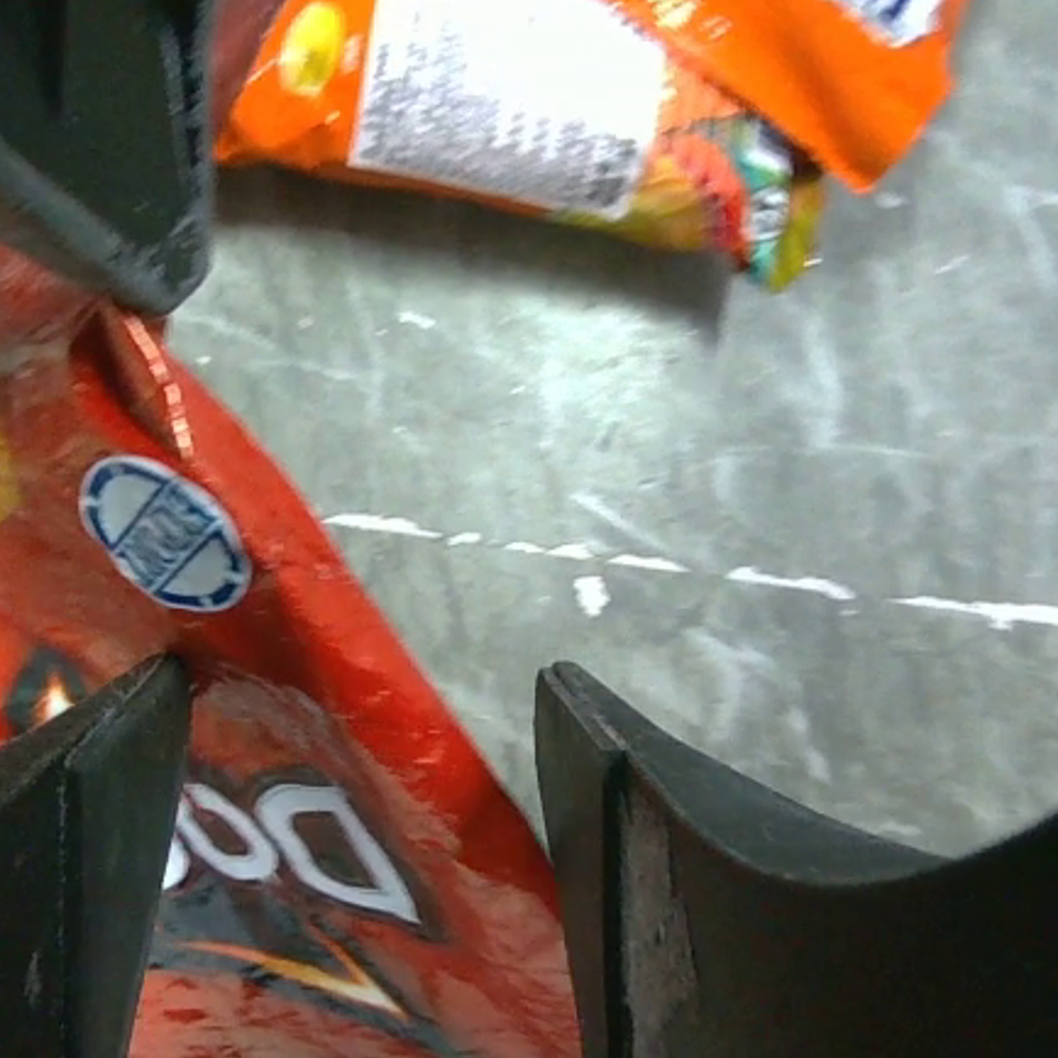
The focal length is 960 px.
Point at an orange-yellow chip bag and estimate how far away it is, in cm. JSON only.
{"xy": [521, 98], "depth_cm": 19.5}
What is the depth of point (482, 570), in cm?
21.6
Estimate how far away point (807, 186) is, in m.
0.210
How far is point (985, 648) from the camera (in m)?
0.229
